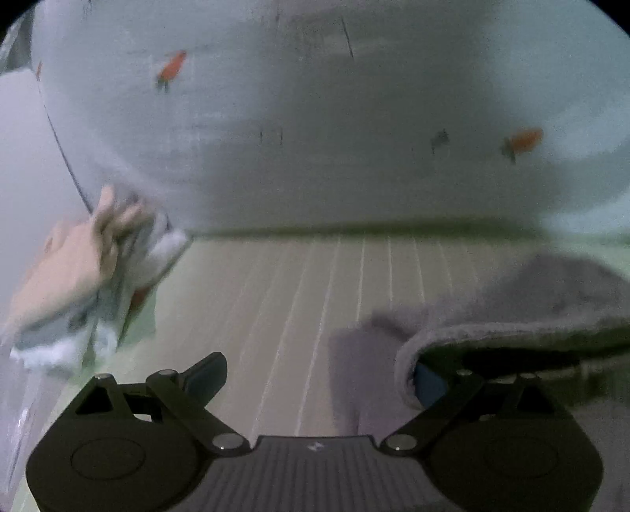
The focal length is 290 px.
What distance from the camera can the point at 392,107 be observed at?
11.02 inches

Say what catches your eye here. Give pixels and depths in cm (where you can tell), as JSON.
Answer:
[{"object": "grey fleece garment", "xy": [524, 307]}, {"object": "green grid mat", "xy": [299, 284], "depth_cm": 36.4}]

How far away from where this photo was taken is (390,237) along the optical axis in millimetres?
421

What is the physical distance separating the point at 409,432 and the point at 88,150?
2.004 feet

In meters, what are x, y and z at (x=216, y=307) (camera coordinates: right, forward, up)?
(-0.125, 0.351, -0.037)

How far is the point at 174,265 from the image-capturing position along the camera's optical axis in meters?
0.445

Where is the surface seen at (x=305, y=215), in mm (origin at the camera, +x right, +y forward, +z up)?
(-17, 434, 93)

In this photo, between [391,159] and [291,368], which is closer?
[291,368]

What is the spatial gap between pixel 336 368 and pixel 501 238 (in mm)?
316

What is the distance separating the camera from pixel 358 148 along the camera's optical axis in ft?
1.084

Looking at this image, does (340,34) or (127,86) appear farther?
(127,86)

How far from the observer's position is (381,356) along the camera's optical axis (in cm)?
25.2

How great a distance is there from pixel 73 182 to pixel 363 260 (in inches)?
23.69

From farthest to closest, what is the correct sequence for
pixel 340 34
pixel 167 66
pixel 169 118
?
pixel 169 118 → pixel 167 66 → pixel 340 34

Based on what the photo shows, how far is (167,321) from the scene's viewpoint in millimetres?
339

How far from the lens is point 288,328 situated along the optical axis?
0.308 meters

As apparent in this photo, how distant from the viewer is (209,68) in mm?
261

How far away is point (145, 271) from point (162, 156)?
0.594ft
